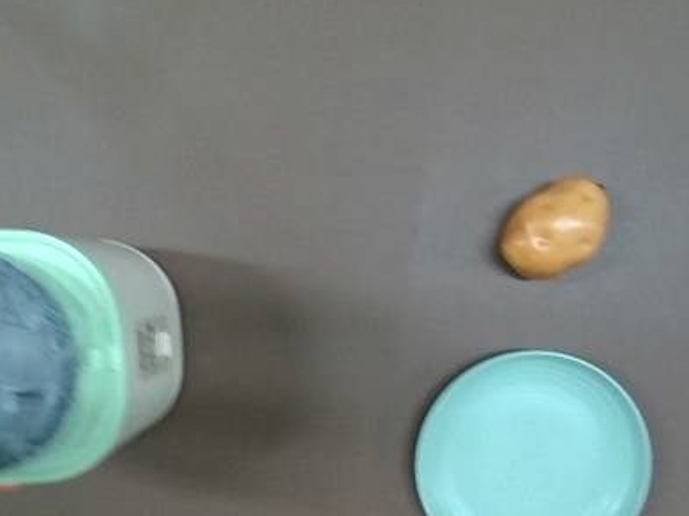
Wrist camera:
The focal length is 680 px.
Input: What horizontal direction, left or right, takes the small button to the potato in this picture?
Output: Right.
Input: At a 200 mm opening, is the potato narrow enough for the gripper fingers?
Output: Yes.
Input: Relative to where the pale green plate @ (534, 462) is in the frame, is the potato up or down?
Output: Up.
Input: Could you check if the pale green plate @ (534, 462) is to the left or right of the small button in this image?
Output: Right.
Input: in the picture, is the small button down or up relative to the pale green plate @ (534, 462)?
Output: Up.
